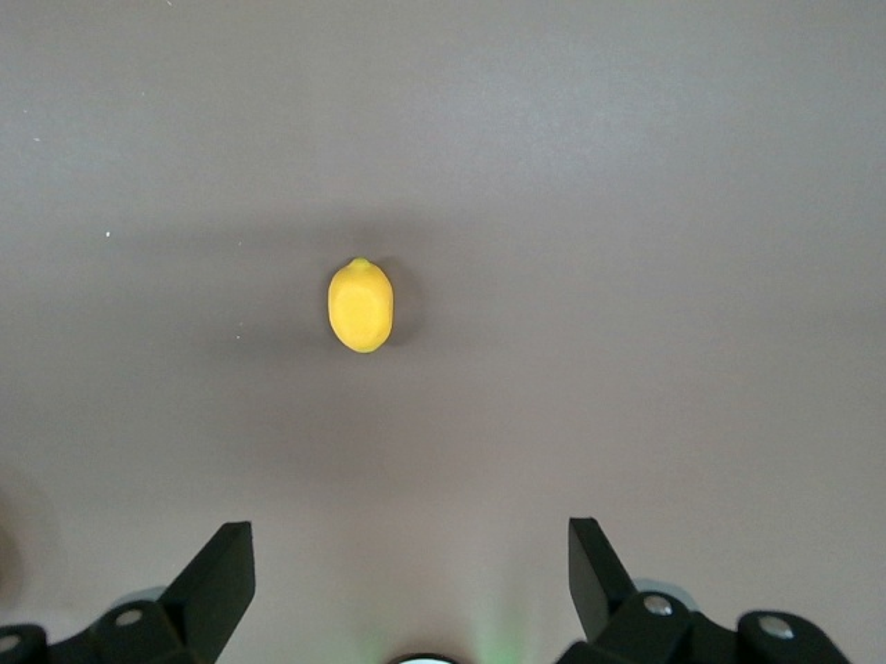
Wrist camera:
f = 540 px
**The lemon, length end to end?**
8.9 cm

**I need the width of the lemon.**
5.9 cm

